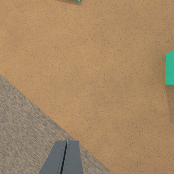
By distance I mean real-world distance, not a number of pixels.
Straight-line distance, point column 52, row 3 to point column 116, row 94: 0.196m.
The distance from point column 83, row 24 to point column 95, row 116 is 0.155m.
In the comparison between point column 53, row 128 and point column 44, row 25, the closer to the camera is point column 44, row 25.
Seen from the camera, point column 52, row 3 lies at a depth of 0.205m.
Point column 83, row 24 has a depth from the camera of 0.194m.
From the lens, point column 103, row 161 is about 0.185m away.
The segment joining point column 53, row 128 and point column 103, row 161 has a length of 1.077m.
